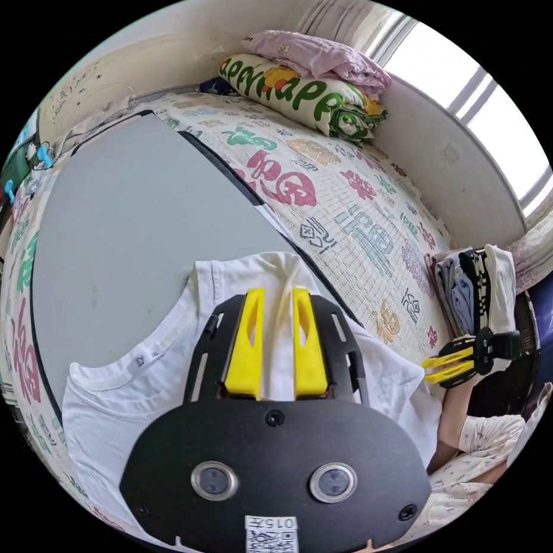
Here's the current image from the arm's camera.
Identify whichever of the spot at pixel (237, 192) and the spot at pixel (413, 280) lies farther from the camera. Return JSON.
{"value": "spot at pixel (413, 280)"}

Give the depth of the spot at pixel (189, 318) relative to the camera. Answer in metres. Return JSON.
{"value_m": 0.223}

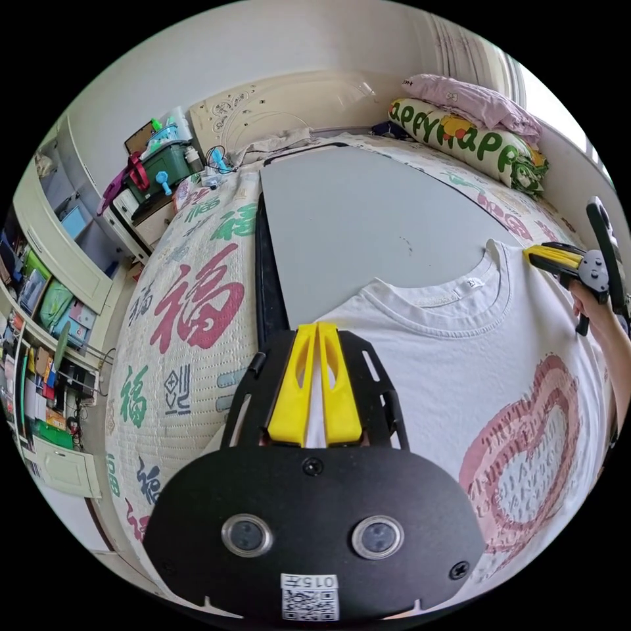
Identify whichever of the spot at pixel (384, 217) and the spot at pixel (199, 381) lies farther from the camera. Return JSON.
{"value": "spot at pixel (384, 217)"}

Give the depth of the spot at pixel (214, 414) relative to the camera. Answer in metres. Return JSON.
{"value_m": 0.233}

